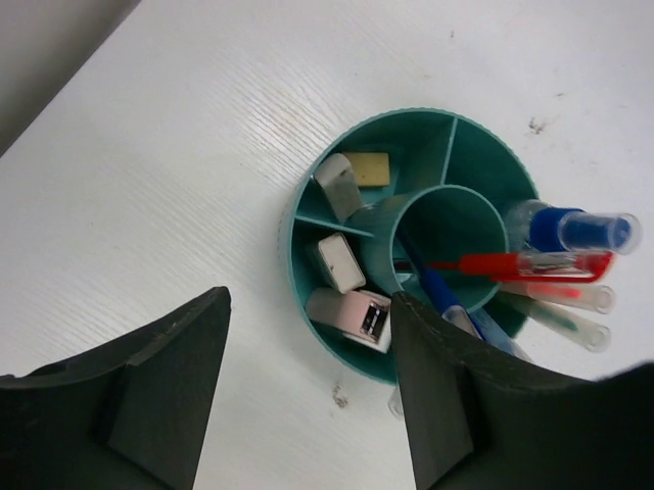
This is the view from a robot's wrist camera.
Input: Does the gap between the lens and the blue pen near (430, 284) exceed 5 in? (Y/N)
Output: Y
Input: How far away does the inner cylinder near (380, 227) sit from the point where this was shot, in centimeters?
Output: 19.4 cm
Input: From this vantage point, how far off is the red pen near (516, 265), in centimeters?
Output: 17.8 cm
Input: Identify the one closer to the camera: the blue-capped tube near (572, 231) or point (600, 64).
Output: the blue-capped tube near (572, 231)
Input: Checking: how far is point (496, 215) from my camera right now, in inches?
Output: 7.3 in
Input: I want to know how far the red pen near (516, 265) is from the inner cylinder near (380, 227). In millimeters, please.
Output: 64 mm
